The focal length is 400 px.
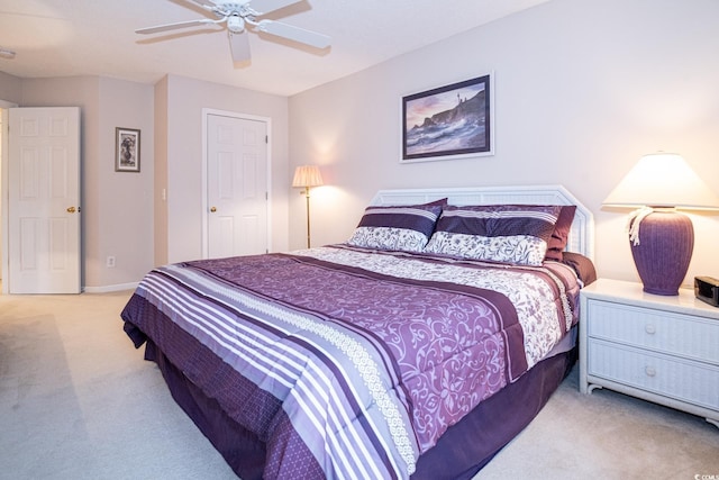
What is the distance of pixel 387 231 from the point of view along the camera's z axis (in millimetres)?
3117

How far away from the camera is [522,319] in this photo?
174 centimetres

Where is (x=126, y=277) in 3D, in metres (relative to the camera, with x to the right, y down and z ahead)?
(-2.77, 0.44, 4.71)

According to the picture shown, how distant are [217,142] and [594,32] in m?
3.80

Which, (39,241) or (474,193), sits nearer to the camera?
(474,193)

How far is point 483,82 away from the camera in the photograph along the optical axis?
3.09 m

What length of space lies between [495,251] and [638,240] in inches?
28.6

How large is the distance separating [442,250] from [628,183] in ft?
3.64

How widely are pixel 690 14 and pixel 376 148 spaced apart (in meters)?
2.47

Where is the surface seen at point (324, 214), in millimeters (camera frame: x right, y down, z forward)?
(-421, -308, 4723)

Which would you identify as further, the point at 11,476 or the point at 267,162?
the point at 267,162

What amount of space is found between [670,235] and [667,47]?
1146mm

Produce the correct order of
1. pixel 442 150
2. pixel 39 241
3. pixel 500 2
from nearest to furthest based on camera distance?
pixel 500 2 → pixel 442 150 → pixel 39 241

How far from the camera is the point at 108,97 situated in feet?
14.7

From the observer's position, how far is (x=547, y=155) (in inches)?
111

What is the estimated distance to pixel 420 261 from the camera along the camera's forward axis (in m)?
2.48

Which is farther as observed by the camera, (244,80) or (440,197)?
(244,80)

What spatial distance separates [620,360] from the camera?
6.74ft

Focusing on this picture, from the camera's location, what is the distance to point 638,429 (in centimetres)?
185

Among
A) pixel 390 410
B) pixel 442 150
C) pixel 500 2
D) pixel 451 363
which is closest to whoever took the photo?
pixel 390 410

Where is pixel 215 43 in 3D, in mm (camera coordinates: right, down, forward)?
(-1268, -1727, 3486)

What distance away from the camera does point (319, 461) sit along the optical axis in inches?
39.2

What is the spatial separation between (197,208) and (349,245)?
2193 mm
